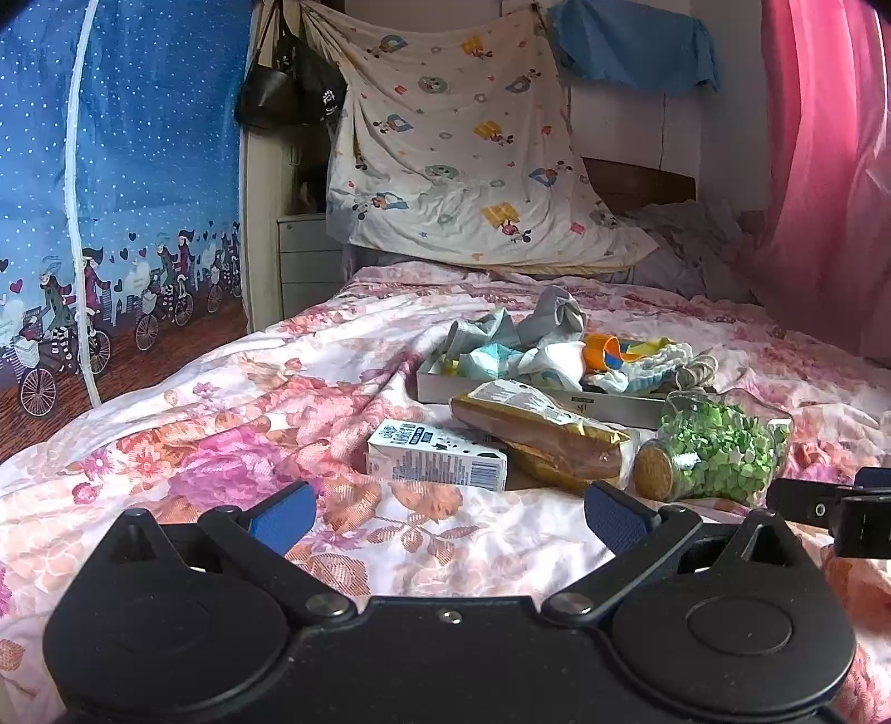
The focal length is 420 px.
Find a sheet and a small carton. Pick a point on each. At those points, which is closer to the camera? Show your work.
Sheet: pixel (456, 164), depth ~ 136.1 cm
Small carton: pixel (404, 451), depth ~ 31.1 cm
Compare the depths: 31.1 < 136.1
Answer: small carton
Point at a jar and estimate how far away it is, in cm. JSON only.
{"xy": [716, 446], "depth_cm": 28.6}
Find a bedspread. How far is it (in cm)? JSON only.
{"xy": [289, 400], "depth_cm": 39.2}
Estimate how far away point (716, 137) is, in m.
1.329
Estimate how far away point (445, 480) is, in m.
0.309
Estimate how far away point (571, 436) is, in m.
0.295
